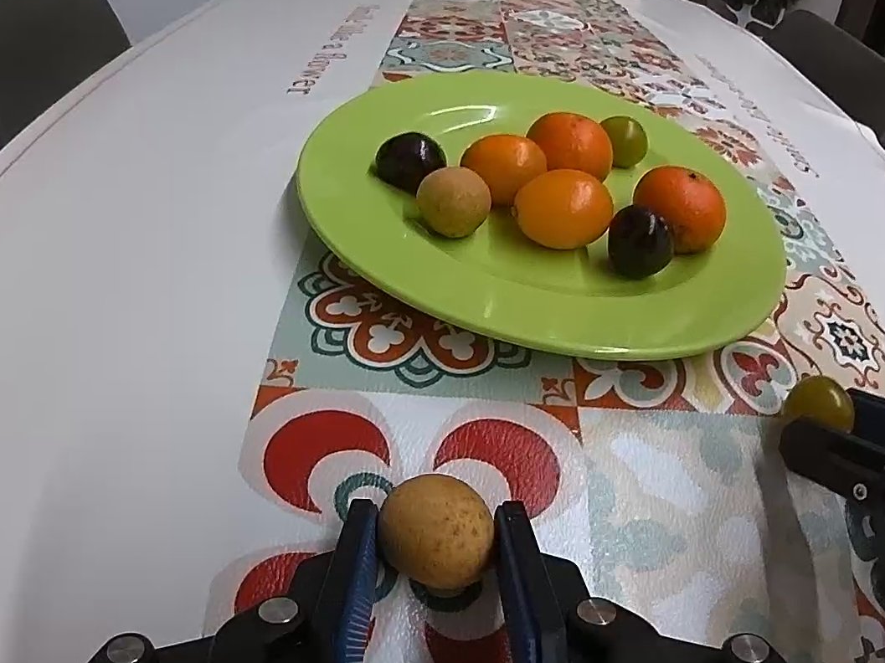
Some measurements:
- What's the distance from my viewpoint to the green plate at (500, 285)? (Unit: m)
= 0.164
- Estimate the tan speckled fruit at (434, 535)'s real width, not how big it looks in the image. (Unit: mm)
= 27
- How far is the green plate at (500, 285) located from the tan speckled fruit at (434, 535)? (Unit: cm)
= 8.8
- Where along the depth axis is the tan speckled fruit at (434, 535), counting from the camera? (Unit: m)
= 0.107
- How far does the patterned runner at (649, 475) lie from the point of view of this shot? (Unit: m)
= 0.143
